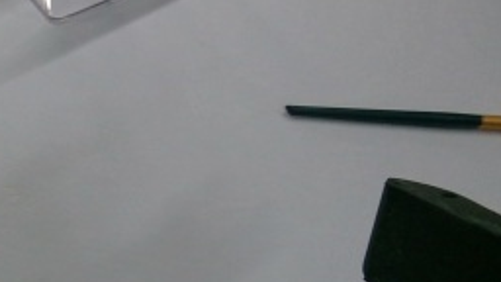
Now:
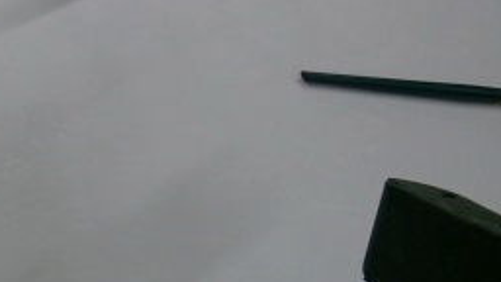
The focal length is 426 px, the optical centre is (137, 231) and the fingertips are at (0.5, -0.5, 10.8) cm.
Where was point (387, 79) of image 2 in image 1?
[367, 109]
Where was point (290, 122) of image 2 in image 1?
[278, 153]
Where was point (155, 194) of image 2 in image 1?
[152, 224]
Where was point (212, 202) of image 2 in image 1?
[207, 230]
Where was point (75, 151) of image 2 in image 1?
[75, 186]
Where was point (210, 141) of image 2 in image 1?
[203, 174]
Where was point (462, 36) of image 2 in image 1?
[435, 68]
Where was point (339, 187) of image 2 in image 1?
[329, 212]
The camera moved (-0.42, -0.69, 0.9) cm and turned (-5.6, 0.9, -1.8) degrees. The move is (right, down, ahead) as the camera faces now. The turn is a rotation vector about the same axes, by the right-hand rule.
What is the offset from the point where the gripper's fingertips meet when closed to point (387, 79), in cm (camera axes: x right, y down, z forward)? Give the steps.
Match in image 1: (367, 109)
Lens distortion: small
Corrected for the turn = (367, 109) rotated by (5.6, -0.9, 1.8) degrees = (370, 71)
Disparity in x = 370 - 387 = -17 px
Pixels from centre = 370 - 137 = 233 px
Depth = (focal length · move right - pixels from centre · move ahead) / disparity = (426 · (-0.42) - 233 · 0.9) / (-17) = (-178.92 - 209.7) / (-17) = -388.62 / (-17) = 22.9 cm
Right of the camera ≈ 13.6 cm
Down from the camera ≈ -8.3 cm
Offset = (right, down, depth) - fingertips = (13.6, -8.3, 22.9) - (0.5, -0.5, 10.8) = (13.1, -7.8, 12.1) cm
Is that point where the fingertips would close? no
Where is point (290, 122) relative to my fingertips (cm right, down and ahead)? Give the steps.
Match in image 1: (278, 153)
Lens distortion: small, but the shift is too small to rely on once the turn is undone
Depth by eye ≈ 21.6 cm
Right of the camera = (x - centre x) · depth / focal length = (290 - 137) · 21.6 / 426 = 7.8 cm
Down from the camera = (y - centre y) · depth / focal length = (122 - 231) · 21.6 / 426 = -5.5 cm
Offset = (right, down, depth) - fingertips = (7.8, -5.5, 21.6) - (0.5, -0.5, 10.8) = (7.3, -5.0, 10.8) cm
Is that point where the fingertips would close? no
